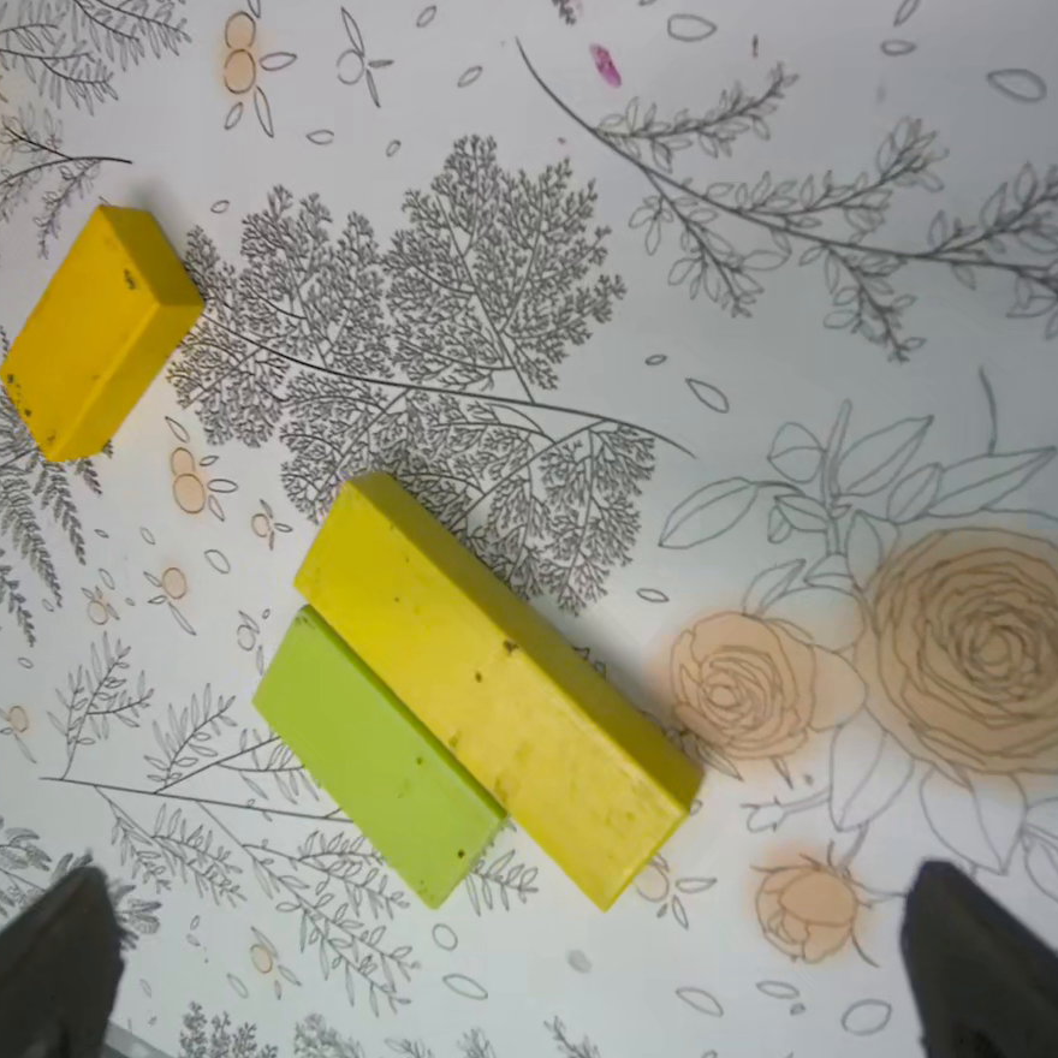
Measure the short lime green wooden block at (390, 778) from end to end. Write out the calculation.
Real size ≈ 5.8 cm
Edges: (275, 655), (472, 866)
Size in pixels = sqrt((472 - 275)^2 + (866 - 655)^2) = 289 px
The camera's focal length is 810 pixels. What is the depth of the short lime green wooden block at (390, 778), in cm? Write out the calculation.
Depth = focal length * real size / size in pixels = 810 * 5.8 / 289 = 16.3 cm
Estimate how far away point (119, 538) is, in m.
0.218
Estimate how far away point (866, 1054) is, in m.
0.145
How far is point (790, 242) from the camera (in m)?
0.135
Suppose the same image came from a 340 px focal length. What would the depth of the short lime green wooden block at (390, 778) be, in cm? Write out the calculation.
Depth = focal length * real size / size in pixels = 340 * 5.8 / 289 = 6.8 cm
